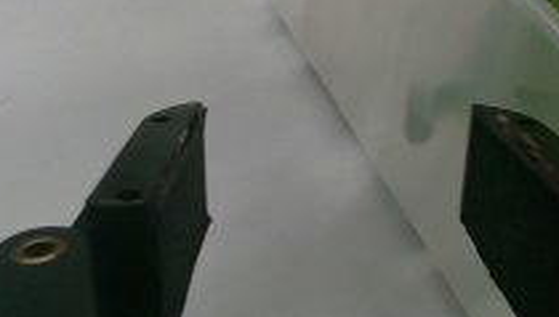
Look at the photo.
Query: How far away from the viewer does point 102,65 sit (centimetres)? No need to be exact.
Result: approx. 20 centimetres
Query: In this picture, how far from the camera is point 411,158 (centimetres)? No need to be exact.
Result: approx. 15 centimetres
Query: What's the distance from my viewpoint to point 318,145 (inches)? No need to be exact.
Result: approx. 7 inches
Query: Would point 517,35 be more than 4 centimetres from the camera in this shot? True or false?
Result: true
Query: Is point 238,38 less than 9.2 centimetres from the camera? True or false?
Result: false
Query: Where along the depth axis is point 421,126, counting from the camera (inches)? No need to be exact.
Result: approx. 5 inches
